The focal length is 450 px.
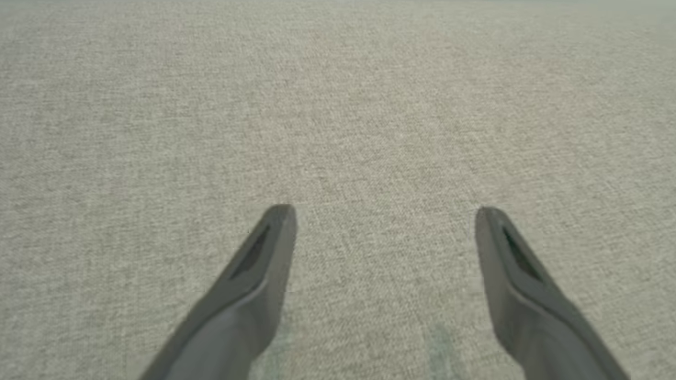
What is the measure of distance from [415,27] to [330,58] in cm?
8.0

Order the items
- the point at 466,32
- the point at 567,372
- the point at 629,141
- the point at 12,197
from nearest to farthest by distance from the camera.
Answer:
the point at 567,372 → the point at 12,197 → the point at 629,141 → the point at 466,32

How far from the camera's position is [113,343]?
0.116 metres

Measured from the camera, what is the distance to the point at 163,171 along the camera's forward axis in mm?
161

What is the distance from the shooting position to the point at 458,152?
18.5 cm

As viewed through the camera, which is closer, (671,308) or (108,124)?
(671,308)

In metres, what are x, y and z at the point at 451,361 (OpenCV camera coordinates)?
(0.031, 0.047, 0.121)

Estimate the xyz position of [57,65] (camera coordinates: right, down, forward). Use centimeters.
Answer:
(-12.5, -5.6, 20.5)

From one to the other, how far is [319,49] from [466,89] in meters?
0.081

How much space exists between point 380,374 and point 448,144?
105 millimetres

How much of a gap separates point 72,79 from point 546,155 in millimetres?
208

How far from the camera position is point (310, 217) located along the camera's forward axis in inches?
6.00

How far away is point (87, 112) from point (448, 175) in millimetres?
144

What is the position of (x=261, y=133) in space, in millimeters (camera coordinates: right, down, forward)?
(-30, -23, 181)

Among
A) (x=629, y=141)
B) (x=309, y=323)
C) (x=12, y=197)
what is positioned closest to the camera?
(x=309, y=323)

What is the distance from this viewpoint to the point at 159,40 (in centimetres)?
23.5

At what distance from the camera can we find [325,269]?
0.138 meters

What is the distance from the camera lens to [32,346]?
0.114 metres

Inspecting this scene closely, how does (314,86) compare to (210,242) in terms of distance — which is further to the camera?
(314,86)

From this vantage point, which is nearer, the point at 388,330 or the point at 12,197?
the point at 388,330

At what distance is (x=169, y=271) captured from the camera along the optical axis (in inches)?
5.21

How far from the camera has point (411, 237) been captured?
0.150 m

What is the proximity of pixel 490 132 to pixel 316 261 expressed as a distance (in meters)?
0.107
